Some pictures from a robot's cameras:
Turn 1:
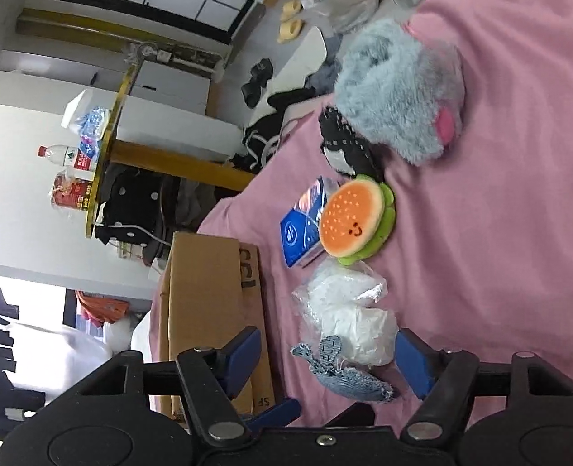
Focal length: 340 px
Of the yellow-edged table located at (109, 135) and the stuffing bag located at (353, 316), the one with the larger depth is the yellow-edged table.
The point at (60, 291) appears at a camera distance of 8.0 feet.
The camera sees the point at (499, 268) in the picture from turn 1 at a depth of 0.5 feet.
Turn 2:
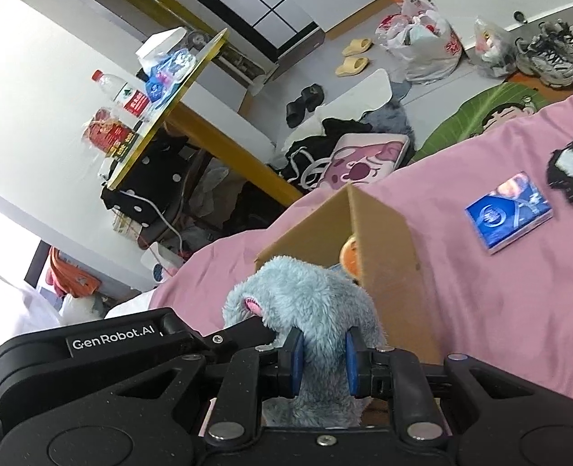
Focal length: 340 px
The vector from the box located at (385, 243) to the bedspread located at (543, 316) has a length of 0.5 feet.
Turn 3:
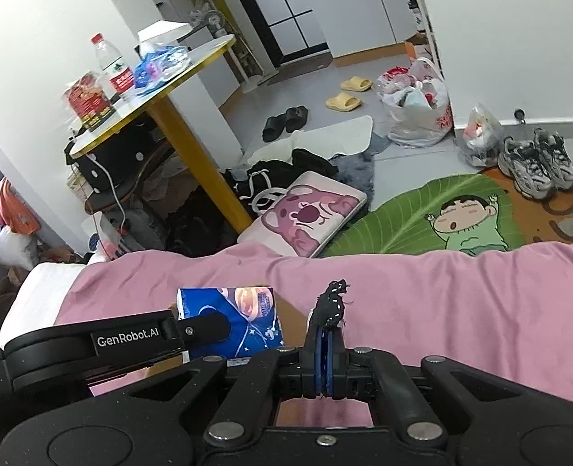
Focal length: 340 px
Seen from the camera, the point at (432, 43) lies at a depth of 3.6 feet.
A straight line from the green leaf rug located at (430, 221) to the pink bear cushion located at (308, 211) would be 1.3 feet long.
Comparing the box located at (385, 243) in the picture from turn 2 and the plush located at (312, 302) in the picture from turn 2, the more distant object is the box.
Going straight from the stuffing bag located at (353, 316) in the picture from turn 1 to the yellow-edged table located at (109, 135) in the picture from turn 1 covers 2.5 feet.
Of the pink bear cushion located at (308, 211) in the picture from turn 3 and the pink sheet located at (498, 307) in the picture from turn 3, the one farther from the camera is the pink bear cushion.
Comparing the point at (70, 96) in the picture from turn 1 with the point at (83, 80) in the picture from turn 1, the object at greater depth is the point at (83, 80) in the picture from turn 1.
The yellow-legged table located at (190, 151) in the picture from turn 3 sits 3.2 feet from the camera.
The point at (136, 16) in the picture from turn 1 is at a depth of 7.6 feet.
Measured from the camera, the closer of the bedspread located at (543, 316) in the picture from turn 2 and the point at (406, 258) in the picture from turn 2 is the bedspread located at (543, 316) in the picture from turn 2.
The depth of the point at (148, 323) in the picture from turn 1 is 3.4 feet.
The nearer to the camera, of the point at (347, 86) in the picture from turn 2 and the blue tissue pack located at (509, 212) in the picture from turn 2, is the blue tissue pack located at (509, 212) in the picture from turn 2.
